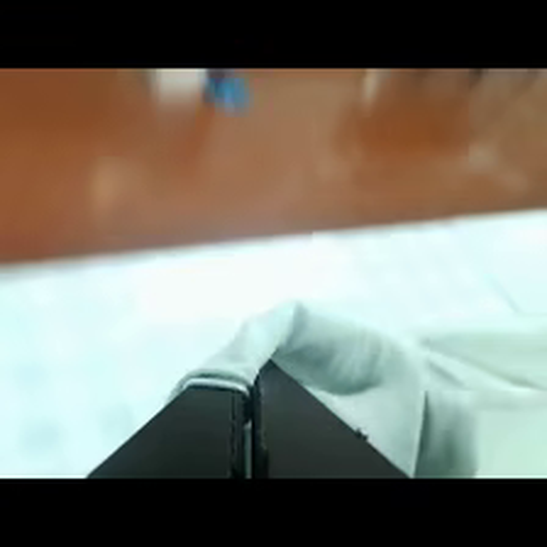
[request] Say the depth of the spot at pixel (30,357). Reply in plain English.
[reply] The distance between the lens and the spot at pixel (30,357) is 26.0 inches.
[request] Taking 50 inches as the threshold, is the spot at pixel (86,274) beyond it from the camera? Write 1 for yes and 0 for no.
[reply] 0
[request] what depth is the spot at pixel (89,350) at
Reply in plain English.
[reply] Along the camera's viewing axis, the spot at pixel (89,350) is 27.0 inches out.
